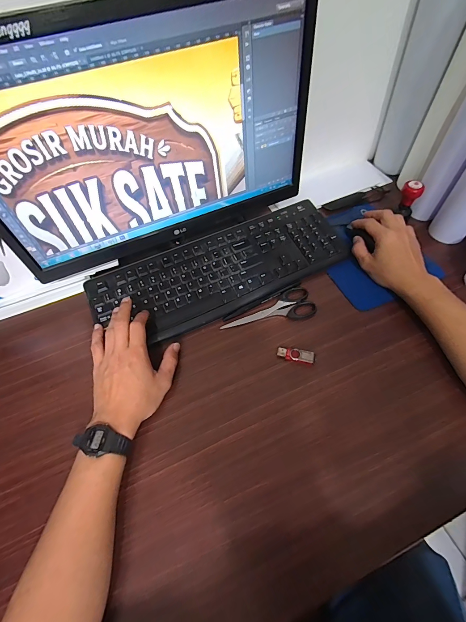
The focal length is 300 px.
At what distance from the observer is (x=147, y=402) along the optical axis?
0.388 m

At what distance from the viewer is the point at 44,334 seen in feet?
1.617

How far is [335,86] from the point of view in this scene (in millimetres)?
647

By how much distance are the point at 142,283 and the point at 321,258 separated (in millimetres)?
308

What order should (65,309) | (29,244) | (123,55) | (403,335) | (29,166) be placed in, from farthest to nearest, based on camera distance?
1. (65,309)
2. (403,335)
3. (29,244)
4. (29,166)
5. (123,55)

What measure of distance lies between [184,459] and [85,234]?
0.478 meters

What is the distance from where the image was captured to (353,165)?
72.7 centimetres

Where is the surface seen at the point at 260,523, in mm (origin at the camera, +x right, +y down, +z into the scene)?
(32, 244, 343)

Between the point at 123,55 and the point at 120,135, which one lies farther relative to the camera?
the point at 120,135

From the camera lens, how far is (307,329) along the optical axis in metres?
0.465

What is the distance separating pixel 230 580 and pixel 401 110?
2.609 ft

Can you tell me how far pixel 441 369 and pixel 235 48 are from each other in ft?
1.575

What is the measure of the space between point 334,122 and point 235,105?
17.22 inches

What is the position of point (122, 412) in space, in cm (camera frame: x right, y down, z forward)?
(-13.6, 12.4, 36.7)

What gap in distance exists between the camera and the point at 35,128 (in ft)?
1.024

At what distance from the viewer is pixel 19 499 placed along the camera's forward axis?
367mm

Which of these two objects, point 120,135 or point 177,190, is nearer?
point 120,135

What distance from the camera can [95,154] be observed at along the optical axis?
0.353 metres

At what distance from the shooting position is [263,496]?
35.5cm

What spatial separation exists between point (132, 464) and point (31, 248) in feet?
1.022

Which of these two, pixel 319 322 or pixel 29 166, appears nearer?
pixel 29 166

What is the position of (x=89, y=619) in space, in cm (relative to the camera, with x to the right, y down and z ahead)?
(-13.0, 28.1, 27.2)

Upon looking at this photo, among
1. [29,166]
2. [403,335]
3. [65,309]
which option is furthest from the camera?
[65,309]
